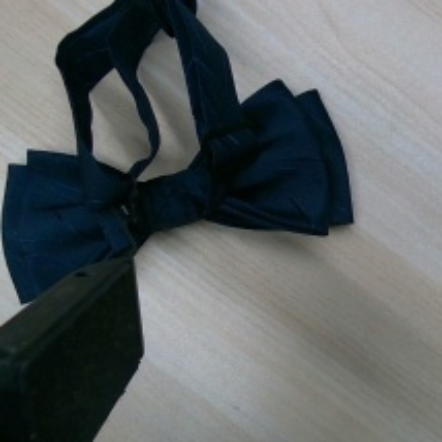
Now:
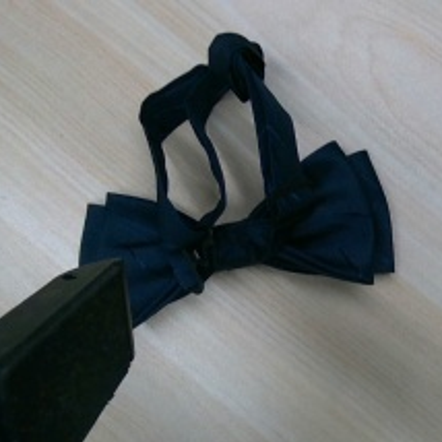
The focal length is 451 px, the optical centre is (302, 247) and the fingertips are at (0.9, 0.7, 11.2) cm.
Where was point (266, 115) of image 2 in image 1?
[193, 46]
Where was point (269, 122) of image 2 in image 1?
[197, 55]
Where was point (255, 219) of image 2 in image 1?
[192, 170]
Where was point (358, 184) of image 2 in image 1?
[308, 126]
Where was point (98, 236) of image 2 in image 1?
[20, 200]
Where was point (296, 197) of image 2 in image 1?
[236, 141]
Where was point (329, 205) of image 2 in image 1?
[275, 150]
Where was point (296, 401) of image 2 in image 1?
[255, 371]
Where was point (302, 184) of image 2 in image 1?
[243, 127]
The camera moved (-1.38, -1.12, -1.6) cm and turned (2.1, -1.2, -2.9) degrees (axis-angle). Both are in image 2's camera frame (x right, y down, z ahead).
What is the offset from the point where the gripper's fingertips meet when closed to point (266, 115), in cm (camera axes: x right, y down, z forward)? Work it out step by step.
Match in image 1: (193, 46)
Lens distortion: small
Corrected for the turn = (193, 46) rotated by (-2.1, 1.2, 2.9) degrees = (214, 61)
Disparity in y = 61 - 115 = -54 px
Pixels from centre = 61 - 247 = -186 px
Depth = (focal length * move down - pixels from centre * move ahead) / disparity = (451 * (-1.12) - (-186) * (-1.6)) / (-54) = (-505.12 - 297.6) / (-54) = -802.72 / (-54) = 14.9 cm
Right of the camera = (x - centre x) * depth / focal length = (266 - 302) * 14.9 / 451 = -1.2 cm
Down from the camera = (y - centre y) * depth / focal length = (115 - 247) * 14.9 / 451 = -4.4 cm
Offset = (right, down, depth) - fingertips = (-1.2, -4.4, 14.9) - (0.9, 0.7, 11.2) = (-2.1, -5.1, 3.7) cm
Is that point where the fingertips would close? no
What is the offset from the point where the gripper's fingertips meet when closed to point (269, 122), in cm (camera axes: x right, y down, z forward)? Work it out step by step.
Match in image 1: (197, 55)
Lens distortion: small
Corrected for the turn = (197, 55) rotated by (-2.1, 1.2, 2.9) degrees = (218, 70)
Disparity in y = 70 - 122 = -52 px
Pixels from centre = 70 - 247 = -177 px
Depth = (focal length * move down - pixels from centre * move ahead) / disparity = (451 * (-1.12) - (-177) * (-1.6)) / (-52) = (-505.12 - 283.2) / (-52) = -788.32 / (-52) = 15.2 cm
Right of the camera = (x - centre x) * depth / focal length = (269 - 302) * 15.2 / 451 = -1.1 cm
Down from the camera = (y - centre y) * depth / focal length = (122 - 247) * 15.2 / 451 = -4.2 cm
Offset = (right, down, depth) - fingertips = (-1.1, -4.2, 15.2) - (0.9, 0.7, 11.2) = (-2.0, -4.9, 4.0) cm
Is that point where the fingertips would close? no
